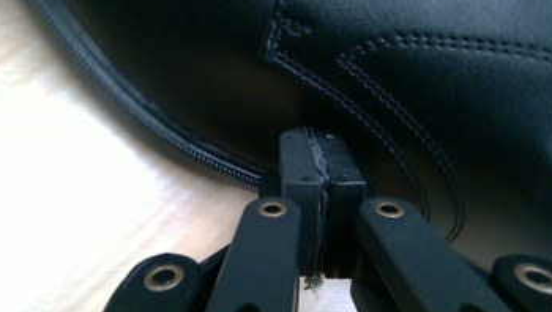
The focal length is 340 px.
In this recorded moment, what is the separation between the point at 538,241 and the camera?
10.3 centimetres

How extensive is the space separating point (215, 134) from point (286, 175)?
0.131 ft

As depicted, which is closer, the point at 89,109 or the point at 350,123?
the point at 350,123

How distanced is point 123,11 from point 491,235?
5.45 inches

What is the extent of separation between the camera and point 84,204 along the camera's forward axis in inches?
4.34

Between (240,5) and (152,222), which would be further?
(152,222)

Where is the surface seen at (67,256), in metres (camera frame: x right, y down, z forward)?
(-0.064, 0.031, 0.104)

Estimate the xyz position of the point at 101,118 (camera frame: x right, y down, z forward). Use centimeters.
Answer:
(-6.2, -1.3, 12.0)

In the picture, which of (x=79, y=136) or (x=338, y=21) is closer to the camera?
(x=338, y=21)

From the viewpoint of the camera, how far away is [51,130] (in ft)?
0.370

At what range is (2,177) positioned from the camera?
0.104 meters

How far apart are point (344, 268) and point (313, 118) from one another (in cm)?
4.3

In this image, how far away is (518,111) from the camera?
89 mm

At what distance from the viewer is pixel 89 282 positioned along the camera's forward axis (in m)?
0.105

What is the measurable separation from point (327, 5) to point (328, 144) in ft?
0.121

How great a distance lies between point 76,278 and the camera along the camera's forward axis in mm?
104

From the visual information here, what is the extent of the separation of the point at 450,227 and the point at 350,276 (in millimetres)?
41

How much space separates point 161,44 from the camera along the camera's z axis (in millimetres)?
105

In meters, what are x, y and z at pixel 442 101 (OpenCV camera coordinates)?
(0.044, -0.015, 0.091)

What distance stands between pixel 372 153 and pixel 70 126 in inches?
3.93

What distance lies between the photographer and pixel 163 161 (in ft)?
0.408
